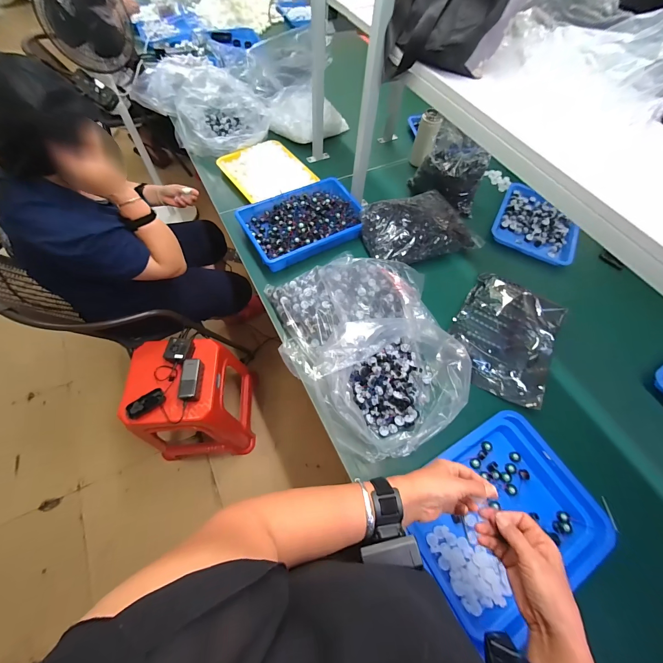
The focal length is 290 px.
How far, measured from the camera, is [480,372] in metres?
0.76

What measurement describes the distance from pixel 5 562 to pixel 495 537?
71.57 inches

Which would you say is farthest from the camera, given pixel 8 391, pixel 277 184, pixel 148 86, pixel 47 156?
pixel 8 391

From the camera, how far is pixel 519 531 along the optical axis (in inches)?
14.99

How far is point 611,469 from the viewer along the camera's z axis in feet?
2.34

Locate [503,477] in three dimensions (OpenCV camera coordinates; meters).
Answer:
(0.370, 0.314, 0.633)

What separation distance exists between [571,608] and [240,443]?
1.18m

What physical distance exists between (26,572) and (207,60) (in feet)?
7.77

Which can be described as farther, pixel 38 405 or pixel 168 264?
pixel 38 405

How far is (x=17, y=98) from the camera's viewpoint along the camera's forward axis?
0.58 m

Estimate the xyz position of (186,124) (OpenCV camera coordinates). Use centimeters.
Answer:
(-55.7, -79.6, 112.5)

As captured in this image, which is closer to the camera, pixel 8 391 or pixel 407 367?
pixel 407 367

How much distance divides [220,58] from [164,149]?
1.07m

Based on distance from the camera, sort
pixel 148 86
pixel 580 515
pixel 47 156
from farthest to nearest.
pixel 148 86 → pixel 47 156 → pixel 580 515

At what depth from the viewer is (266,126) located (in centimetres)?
112.6

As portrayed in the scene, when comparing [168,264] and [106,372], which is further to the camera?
[106,372]

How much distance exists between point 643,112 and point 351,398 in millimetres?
722

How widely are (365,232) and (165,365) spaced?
2.612 feet

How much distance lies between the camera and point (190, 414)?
3.079ft

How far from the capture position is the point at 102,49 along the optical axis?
3.933 feet

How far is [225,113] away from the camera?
121.0 cm

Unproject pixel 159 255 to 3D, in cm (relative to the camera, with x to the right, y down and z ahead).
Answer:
(-48.5, -21.3, 82.8)

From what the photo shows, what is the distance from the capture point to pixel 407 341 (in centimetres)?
72.0
